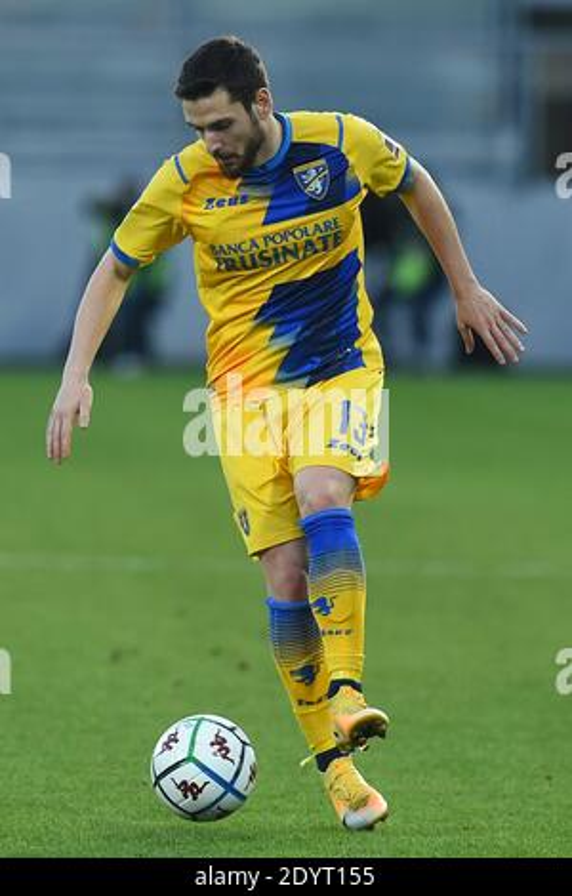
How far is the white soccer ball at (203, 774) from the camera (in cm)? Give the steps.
Edge pixels: (149, 767), (257, 767)
Real size ~ 29.6 cm
Size in the image = 257 - 149 = 108 px
Focal length ~ 4560 px
Distance = focal length * real size / size in the image = 4560 * 29.6 / 108 = 1249.8 cm
